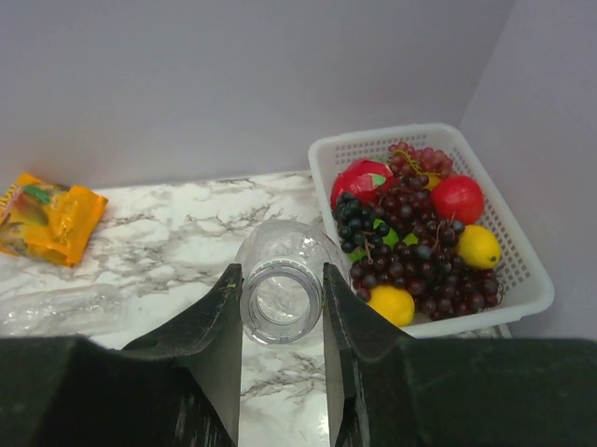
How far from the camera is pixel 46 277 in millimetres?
596

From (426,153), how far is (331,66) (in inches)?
8.32

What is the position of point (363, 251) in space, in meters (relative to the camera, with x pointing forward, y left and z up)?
(0.503, -0.085, -0.036)

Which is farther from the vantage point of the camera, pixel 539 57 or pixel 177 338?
pixel 539 57

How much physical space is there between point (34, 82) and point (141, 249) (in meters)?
0.29

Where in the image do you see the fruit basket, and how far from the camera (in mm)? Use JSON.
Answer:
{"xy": [392, 135], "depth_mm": 626}

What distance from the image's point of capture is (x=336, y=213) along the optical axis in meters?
0.54

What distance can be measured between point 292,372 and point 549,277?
37.0cm

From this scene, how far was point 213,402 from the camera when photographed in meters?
0.09

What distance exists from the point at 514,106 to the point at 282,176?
40.0 centimetres

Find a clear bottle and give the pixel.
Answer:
(284,237)

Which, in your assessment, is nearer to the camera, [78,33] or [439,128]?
[78,33]

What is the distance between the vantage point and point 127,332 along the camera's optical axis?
1.783 ft

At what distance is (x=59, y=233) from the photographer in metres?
0.58

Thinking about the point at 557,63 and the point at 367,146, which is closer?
the point at 557,63

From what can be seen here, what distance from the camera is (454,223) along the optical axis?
51.0cm

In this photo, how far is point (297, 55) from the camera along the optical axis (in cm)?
52.0

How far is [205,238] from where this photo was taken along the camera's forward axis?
2.079ft

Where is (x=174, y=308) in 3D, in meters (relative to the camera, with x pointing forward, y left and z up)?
(0.564, 0.195, -0.129)
